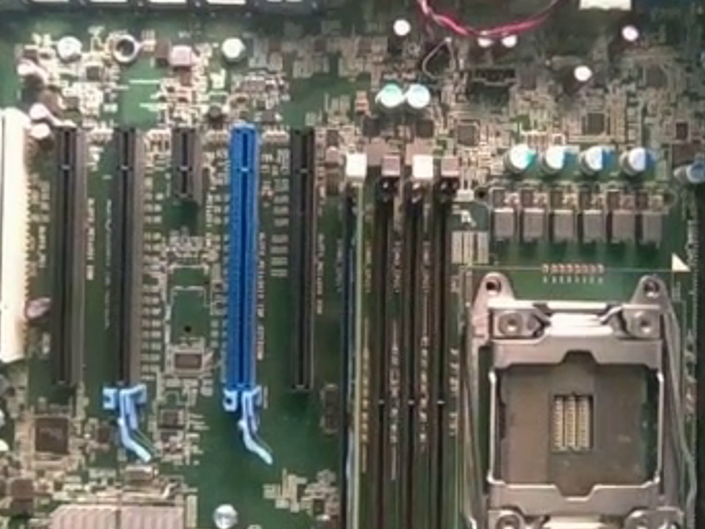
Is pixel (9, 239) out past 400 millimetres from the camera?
No
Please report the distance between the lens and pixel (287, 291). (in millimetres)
287
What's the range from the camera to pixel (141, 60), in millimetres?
287
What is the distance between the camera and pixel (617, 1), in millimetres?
264
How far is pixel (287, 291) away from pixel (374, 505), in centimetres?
8
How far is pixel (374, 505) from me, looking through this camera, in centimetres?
28
